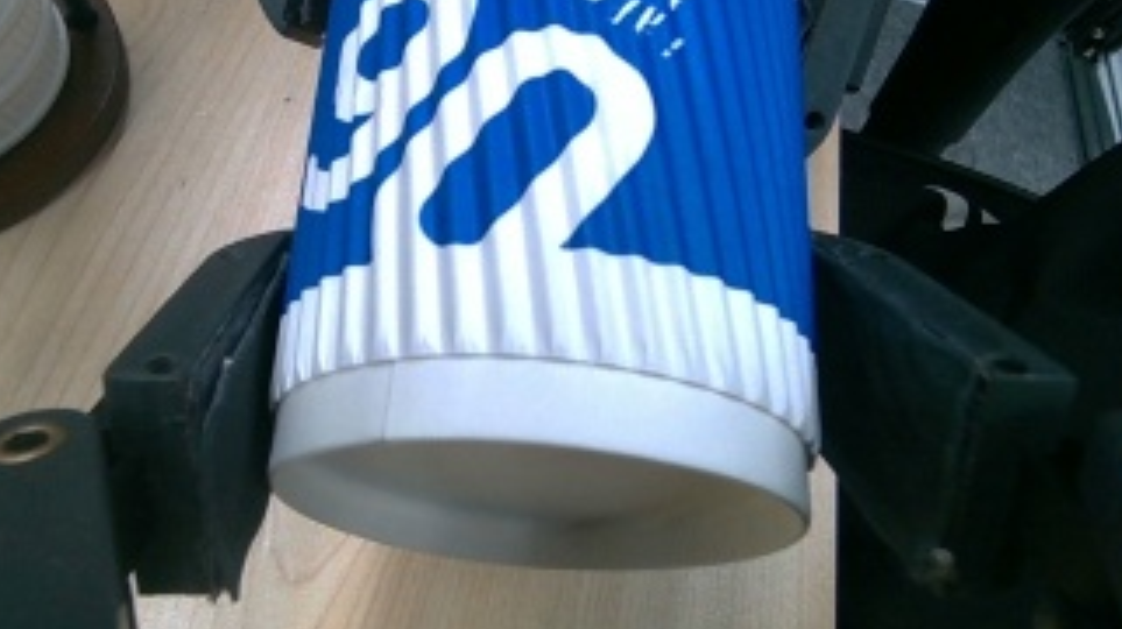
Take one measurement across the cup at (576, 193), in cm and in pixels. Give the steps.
Real size ≈ 4.9 cm
Edges: (302, 193), (805, 193)
Apparent size = 805 − 302 = 503 px
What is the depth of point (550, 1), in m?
0.068
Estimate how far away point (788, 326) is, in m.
0.066
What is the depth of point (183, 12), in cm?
23.7
